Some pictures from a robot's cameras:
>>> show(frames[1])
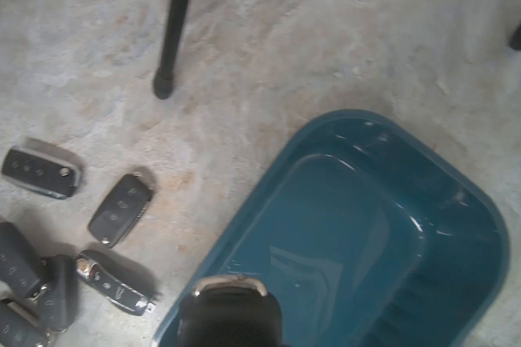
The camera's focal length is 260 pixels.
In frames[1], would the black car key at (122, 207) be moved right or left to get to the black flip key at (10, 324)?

left

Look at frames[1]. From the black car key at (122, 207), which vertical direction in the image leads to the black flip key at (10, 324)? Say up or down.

down

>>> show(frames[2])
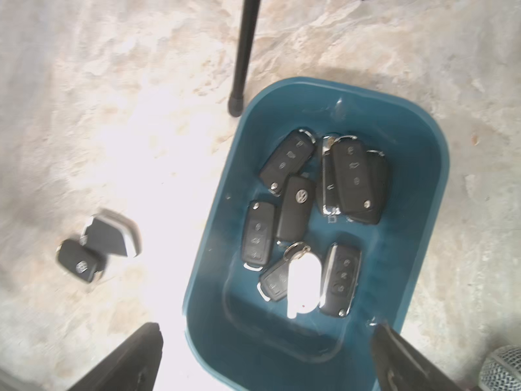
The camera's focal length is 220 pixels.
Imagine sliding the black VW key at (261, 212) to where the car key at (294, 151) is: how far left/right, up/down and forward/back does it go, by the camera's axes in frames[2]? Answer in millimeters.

right by 35, then up by 61, then back by 3

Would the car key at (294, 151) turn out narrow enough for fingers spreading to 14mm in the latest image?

no

